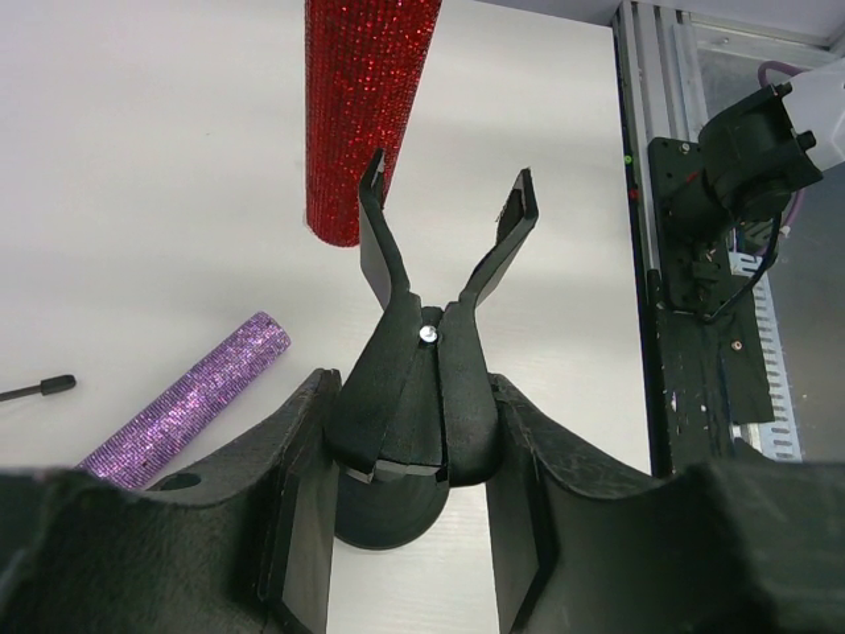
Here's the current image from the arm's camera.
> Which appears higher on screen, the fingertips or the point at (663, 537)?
The fingertips.
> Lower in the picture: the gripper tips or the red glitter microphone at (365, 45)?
The gripper tips.
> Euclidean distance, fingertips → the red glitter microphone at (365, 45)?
0.098 meters.
